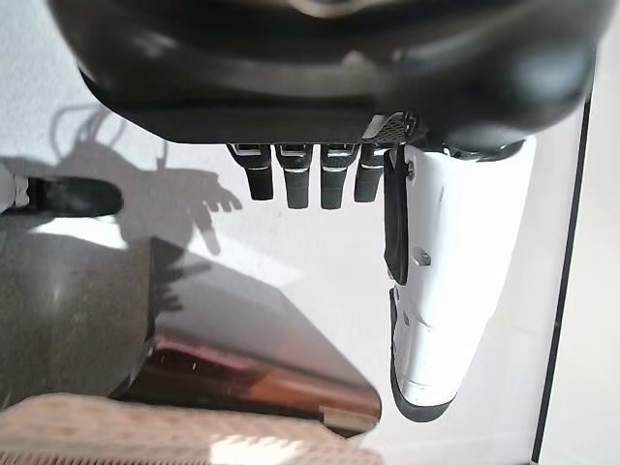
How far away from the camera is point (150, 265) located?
53.3 cm

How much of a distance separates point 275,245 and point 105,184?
12.71 inches

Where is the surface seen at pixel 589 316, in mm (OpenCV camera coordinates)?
(1063, 351, 1214)

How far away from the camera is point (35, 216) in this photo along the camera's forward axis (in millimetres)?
447

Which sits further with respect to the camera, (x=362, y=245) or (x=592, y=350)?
(x=592, y=350)

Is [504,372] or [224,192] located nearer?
[224,192]

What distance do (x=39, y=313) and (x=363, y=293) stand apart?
64.6 centimetres

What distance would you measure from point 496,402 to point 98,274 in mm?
1351

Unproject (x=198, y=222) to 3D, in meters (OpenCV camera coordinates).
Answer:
(-0.223, -0.008, 0.582)

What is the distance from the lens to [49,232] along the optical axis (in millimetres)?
456

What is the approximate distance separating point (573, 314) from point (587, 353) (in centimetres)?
14.6

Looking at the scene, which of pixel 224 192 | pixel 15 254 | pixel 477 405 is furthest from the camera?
pixel 477 405

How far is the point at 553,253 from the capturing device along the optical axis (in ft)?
4.279

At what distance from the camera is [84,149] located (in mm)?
482

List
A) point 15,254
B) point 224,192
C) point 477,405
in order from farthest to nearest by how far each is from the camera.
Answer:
point 477,405
point 224,192
point 15,254

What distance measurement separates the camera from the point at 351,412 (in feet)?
1.070

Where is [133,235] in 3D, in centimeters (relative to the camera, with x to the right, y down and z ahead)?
(-30.6, 1.5, 52.0)

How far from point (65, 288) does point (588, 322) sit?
164.0cm

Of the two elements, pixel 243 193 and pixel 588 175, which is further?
pixel 588 175

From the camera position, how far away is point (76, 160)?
1.558 feet

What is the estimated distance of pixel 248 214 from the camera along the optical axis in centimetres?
64.0

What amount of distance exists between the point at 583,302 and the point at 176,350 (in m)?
1.549

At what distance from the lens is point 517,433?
4.061ft
